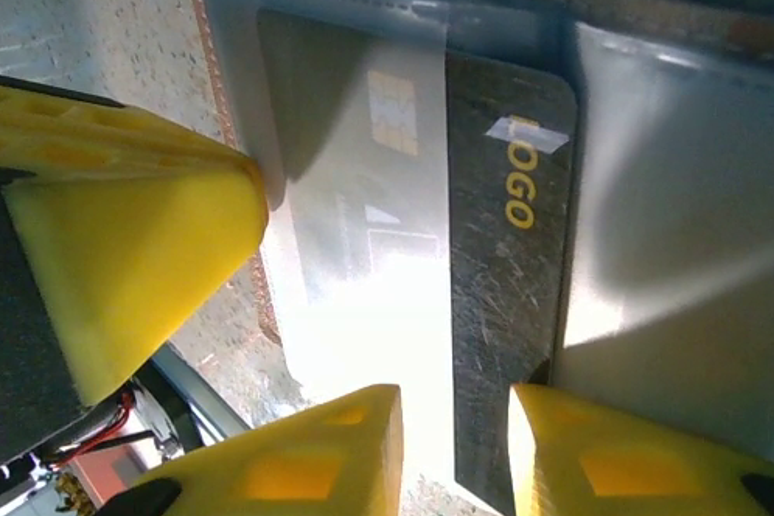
Q1. Camera distance of the dark grey credit card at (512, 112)? Measure in m.
A1. 0.072

Q2. What left/right and up/down correction puts the dark grey credit card dead ahead of the jaws? Measure in m. Positive means right and down.
A2. (0.006, -0.048)

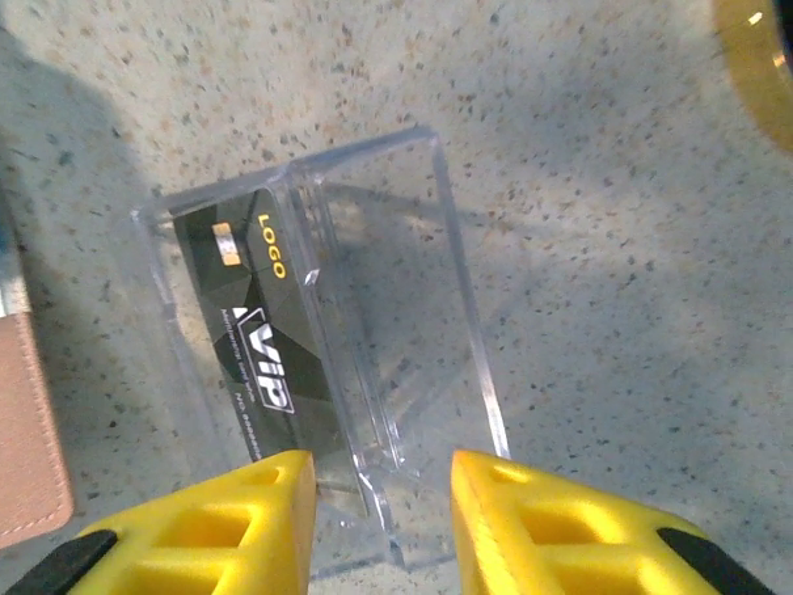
Q3. Camera distance of the brown cover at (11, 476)? Measure in m.
A3. 0.132

Q4. What left/right and up/down correction puts the brown cover dead ahead of the jaws? Measure in m. Count right and down as positive.
A4. (-0.096, 0.031)

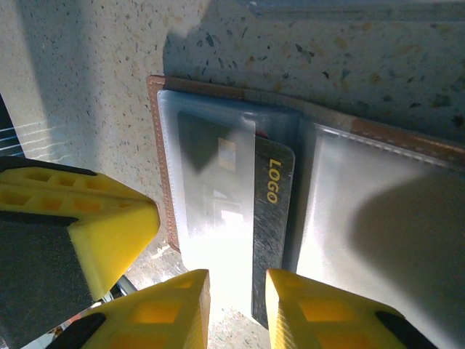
Q5. Camera distance of the black VIP card at (275, 159)? Measure in m.
A5. 0.087

Q6. What left/right and up/down correction puts the brown cover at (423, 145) dead ahead of the jaws? Measure in m. Positive means right and down.
A6. (0.044, -0.049)

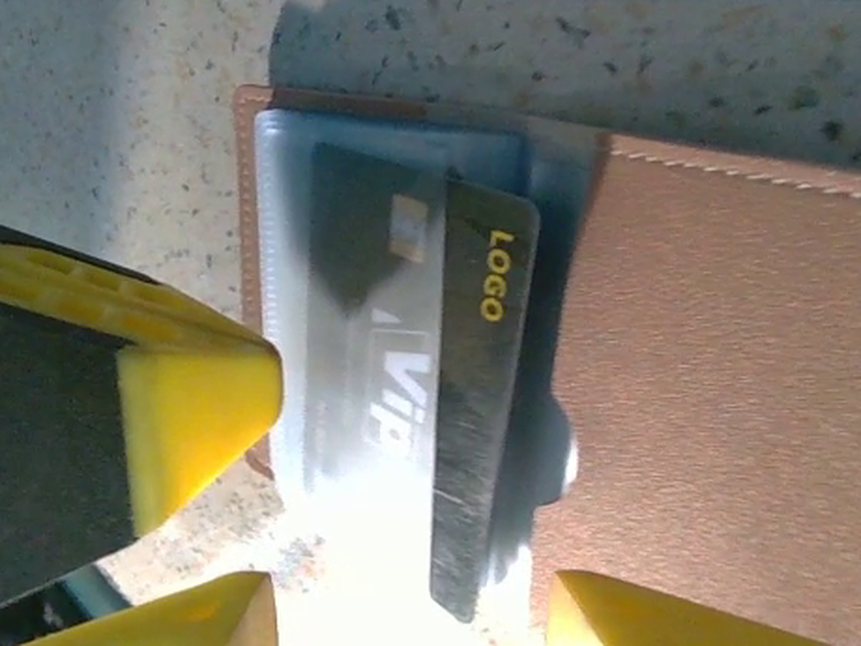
Q7. Camera distance of the brown cover at (777, 360)? Measure in m.
A7. 0.106

Q8. What left/right and up/down correction puts the brown cover at (777, 360) dead ahead of the jaws? Measure in m. Positive means right and down.
A8. (0.054, -0.022)

